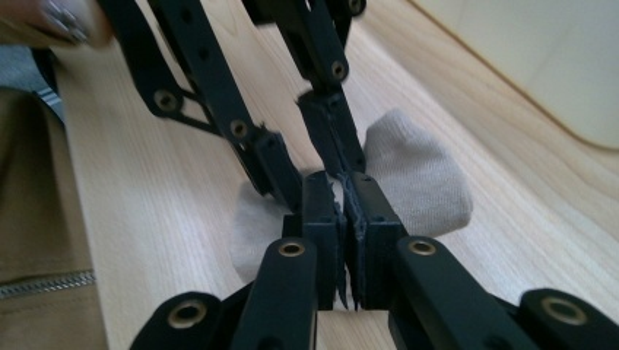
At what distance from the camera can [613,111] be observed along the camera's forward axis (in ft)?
0.463

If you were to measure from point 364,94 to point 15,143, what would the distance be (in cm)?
21.0

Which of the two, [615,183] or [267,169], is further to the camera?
[615,183]

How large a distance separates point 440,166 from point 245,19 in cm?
19.4

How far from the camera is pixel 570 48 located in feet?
0.467

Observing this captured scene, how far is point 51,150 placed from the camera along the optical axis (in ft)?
0.622

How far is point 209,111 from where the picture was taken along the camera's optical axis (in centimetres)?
9.6

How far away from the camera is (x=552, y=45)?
149 mm

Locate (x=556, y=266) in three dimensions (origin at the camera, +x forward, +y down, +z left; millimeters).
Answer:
(135, 39, -107)

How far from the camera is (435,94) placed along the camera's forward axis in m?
0.184

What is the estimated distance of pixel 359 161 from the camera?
0.386 feet

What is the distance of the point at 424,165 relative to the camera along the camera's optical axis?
0.344 ft

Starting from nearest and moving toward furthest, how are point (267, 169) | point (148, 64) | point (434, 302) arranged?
point (434, 302), point (148, 64), point (267, 169)

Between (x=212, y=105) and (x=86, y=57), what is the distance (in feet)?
0.653

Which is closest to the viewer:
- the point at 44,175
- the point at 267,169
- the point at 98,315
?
the point at 267,169

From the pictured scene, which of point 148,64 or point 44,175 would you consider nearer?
point 148,64

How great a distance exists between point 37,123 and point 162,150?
0.092m

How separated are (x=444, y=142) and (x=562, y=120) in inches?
2.42

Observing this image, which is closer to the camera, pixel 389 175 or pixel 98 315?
pixel 389 175

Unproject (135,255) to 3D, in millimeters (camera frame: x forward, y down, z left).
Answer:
(153, 39, 84)

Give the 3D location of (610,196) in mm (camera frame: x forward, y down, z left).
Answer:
(147, 9, -141)

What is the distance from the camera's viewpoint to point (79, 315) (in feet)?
0.467

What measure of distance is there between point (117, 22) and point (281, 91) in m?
0.121
